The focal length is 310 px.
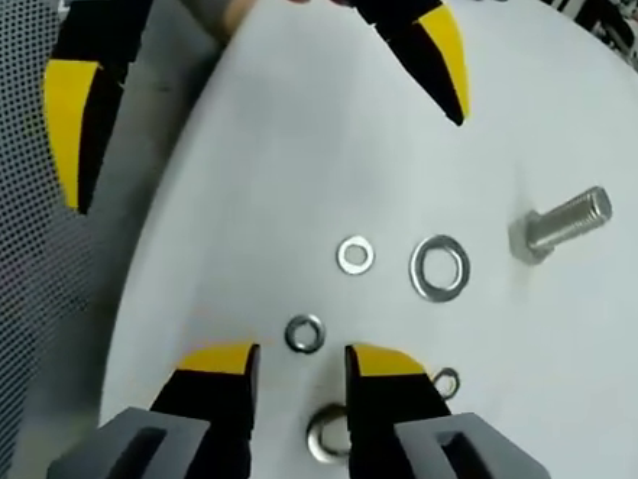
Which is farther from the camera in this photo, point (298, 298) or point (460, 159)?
point (460, 159)

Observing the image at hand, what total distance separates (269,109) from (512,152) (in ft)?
0.54

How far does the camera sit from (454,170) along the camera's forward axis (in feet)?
0.55

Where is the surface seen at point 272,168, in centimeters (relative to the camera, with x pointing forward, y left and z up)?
(16.2, 2.5, 3.8)

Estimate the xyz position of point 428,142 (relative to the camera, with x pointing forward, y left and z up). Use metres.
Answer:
(0.171, -0.068, 0.057)

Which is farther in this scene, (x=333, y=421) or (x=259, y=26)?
(x=259, y=26)

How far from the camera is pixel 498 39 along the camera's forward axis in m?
0.21

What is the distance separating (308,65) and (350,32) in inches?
2.05

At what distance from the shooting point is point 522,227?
0.16 metres

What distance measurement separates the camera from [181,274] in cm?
14.6

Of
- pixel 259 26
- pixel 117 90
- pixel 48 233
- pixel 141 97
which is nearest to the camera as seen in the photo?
pixel 117 90

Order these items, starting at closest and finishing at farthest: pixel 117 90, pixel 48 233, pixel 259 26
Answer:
pixel 117 90, pixel 48 233, pixel 259 26

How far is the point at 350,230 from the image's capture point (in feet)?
0.51

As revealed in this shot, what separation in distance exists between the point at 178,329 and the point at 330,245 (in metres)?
0.09

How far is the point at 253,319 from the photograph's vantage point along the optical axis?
0.468ft

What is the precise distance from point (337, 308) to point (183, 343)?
7.9 centimetres

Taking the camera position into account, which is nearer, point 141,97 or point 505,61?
point 141,97

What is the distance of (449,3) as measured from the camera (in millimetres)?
217

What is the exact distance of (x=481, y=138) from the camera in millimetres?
175

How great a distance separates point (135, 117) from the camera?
0.15 metres

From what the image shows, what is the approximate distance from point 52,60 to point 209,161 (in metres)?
0.11

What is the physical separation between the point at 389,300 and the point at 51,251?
0.18 meters

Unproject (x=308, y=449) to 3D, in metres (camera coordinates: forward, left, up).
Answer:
(0.128, 0.002, -0.105)
